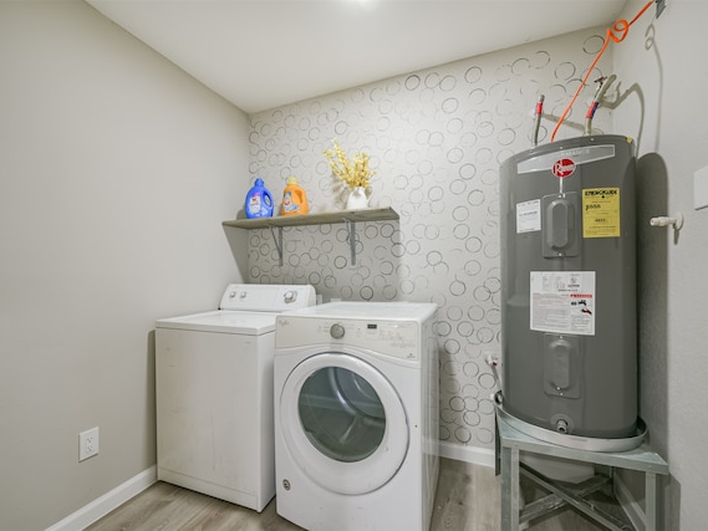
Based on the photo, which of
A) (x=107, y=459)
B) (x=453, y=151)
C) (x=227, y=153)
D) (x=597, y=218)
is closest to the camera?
(x=597, y=218)

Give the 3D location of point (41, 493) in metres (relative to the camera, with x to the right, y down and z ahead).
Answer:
(-1.23, 0.90, 1.24)

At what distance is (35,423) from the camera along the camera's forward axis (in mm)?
1222

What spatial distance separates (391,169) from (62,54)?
1660mm

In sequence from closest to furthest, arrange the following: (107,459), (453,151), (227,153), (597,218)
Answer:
1. (597,218)
2. (107,459)
3. (453,151)
4. (227,153)

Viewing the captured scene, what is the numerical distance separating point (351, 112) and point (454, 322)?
150cm

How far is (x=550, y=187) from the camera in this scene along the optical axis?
3.84 ft

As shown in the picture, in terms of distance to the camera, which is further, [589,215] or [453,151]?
[453,151]

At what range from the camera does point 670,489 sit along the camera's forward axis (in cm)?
112

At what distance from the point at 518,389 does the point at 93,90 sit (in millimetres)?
2234

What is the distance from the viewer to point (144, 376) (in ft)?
5.43

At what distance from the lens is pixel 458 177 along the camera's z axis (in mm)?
1891

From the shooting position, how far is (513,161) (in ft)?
4.21

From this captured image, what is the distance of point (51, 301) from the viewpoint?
128 cm

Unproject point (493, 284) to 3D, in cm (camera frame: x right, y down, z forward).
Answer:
(77, 10, 182)

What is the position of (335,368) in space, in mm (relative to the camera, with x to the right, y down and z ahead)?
(-87, 463, 1457)

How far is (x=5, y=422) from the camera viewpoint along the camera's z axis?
114 centimetres

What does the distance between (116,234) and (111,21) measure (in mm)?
1033

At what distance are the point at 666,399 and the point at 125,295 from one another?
226 centimetres

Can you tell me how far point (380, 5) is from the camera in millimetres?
1494

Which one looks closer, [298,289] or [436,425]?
[436,425]

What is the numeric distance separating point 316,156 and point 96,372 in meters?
1.75

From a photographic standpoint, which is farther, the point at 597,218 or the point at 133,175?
the point at 133,175
